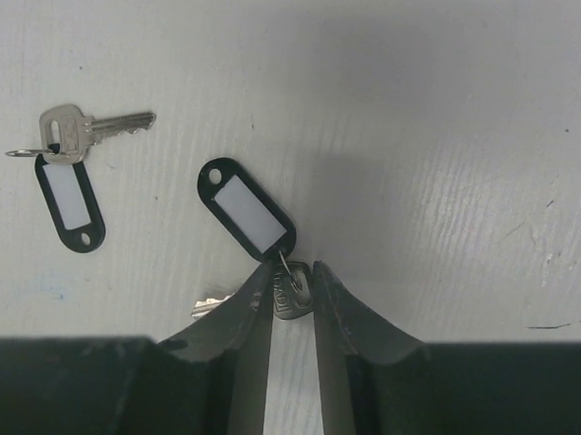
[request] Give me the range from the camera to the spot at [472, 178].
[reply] Roughly 13.5 centimeters from the viewpoint.
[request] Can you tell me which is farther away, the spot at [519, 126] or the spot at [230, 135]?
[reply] The spot at [230, 135] is farther.
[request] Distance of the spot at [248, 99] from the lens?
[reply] It's about 14.7 centimeters away.
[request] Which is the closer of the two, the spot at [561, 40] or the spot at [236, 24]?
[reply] Going with the spot at [561, 40].
